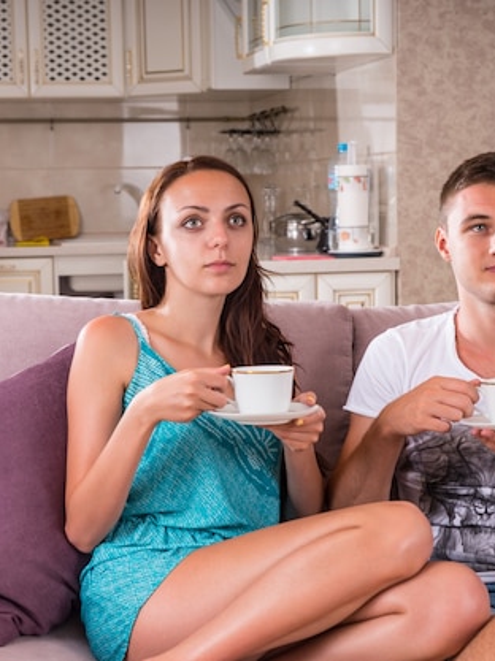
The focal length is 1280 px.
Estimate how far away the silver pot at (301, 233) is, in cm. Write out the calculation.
Edges: (272, 230), (324, 230)
True span ≈ 19.5 cm
Apparent span = 324 − 272 = 52 px
Distance from the camera = focal length × true span / apparent span = 1280 × 19.5 / 52 = 480.0 cm
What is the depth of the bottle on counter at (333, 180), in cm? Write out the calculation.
Edges: (347, 142), (330, 217)
True span ≈ 28.0 cm
Apparent span = √((347 − 330)² + (217 − 142)²) = 77 px
Distance from the camera = focal length × true span / apparent span = 1280 × 28.0 / 77 = 465.5 cm
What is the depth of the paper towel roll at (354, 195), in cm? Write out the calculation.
Edges: (353, 164), (352, 227)
True span ≈ 21.3 cm
Apparent span = √((353 − 352)² + (227 − 164)²) = 63 px
Distance from the camera = focal length × true span / apparent span = 1280 × 21.3 / 63 = 432.8 cm
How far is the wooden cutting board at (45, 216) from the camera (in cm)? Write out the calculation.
Edges: (9, 222), (80, 216)
True span ≈ 32.8 cm
Apparent span = √((80 − 9)² + (222 − 216)²) = 71 px
Distance from the camera = focal length × true span / apparent span = 1280 × 32.8 / 71 = 591.3 cm
